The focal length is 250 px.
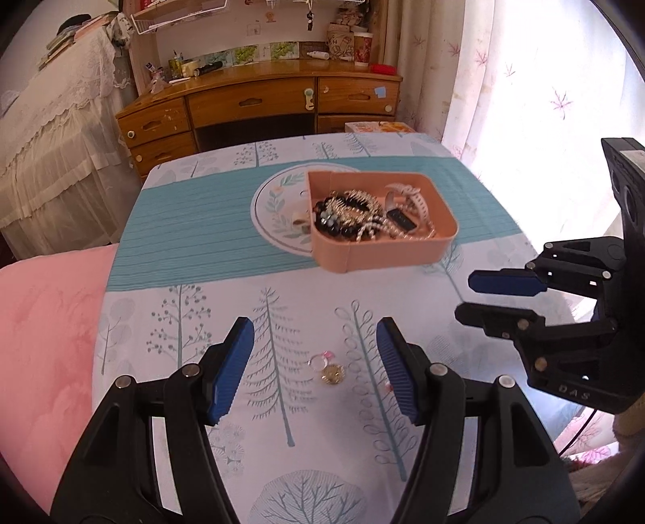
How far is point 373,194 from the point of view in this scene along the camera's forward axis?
0.350m

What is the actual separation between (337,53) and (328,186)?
1126 millimetres

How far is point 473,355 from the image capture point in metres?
0.207

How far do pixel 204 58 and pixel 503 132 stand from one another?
1417mm

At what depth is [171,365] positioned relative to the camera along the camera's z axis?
0.202m

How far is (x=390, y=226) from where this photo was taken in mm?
309

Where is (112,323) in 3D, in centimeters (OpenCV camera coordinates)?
(-25.5, 8.7, 22.2)

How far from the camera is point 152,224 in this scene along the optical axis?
1.071 feet

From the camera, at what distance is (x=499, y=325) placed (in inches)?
4.38

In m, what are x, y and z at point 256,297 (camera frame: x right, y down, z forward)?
(-0.064, 0.047, 0.255)

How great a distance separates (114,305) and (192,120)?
833 mm

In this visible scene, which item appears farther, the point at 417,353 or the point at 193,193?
the point at 193,193

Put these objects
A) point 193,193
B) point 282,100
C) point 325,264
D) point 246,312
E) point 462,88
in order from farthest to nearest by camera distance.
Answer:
1. point 282,100
2. point 462,88
3. point 193,193
4. point 325,264
5. point 246,312

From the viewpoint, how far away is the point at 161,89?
770mm

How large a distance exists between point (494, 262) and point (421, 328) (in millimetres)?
164

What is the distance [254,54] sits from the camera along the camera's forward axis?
1000 millimetres

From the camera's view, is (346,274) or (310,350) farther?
(346,274)

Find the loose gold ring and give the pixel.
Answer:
[332, 375]
